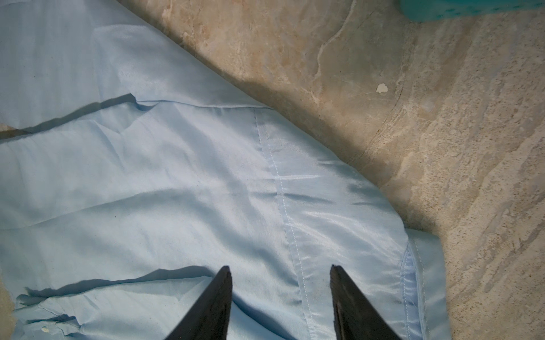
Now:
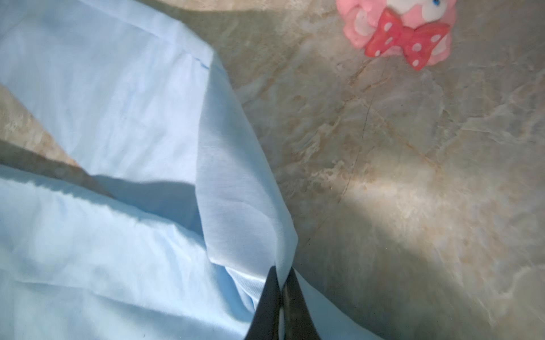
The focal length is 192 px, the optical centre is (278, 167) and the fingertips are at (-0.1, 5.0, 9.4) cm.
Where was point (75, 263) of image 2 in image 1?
[61, 196]
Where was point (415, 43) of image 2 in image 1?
out of view
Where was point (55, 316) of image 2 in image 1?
[62, 237]
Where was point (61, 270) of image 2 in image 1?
[54, 206]
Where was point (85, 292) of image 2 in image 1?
[75, 213]
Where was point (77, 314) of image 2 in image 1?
[76, 230]
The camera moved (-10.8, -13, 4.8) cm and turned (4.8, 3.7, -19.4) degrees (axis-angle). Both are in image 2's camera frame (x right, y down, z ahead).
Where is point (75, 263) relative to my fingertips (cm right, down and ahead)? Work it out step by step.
Match in image 1: (61, 196)
Lens distortion: small
Corrected for the turn = (61, 196) rotated by (-4.8, -3.7, 19.4) degrees = (31, 133)
Disparity in y = 133 - 263 = -130 px
Pixels from centre = 133 - 167 = -34 px
Depth = (focal length × move down - pixels from centre × move ahead) / disparity = (192 × (-13) - (-34) × 4.8) / (-130) = (-2496 - (-163.2)) / (-130) = -2332.8 / (-130) = 17.9 cm
Right of the camera ≈ -19.1 cm
Down from the camera ≈ 8.4 cm
From the fingertips = (right, down, depth) - fingertips = (-19.1, 8.4, 17.9) - (-0.1, 5.0, 9.4) = (-19.0, 3.4, 8.5) cm
Between the fingers? no
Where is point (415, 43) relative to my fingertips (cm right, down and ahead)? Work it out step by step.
Match in image 1: out of view, so can't triangulate
Depth ≈ 10.1 cm
Right of the camera ≈ 7.2 cm
Down from the camera ≈ -6.2 cm
From the fingertips = (right, down, depth) - fingertips = (7.2, -6.2, 10.1) - (-0.1, 5.0, 9.4) = (7.3, -11.2, 0.7) cm
Between the fingers? no
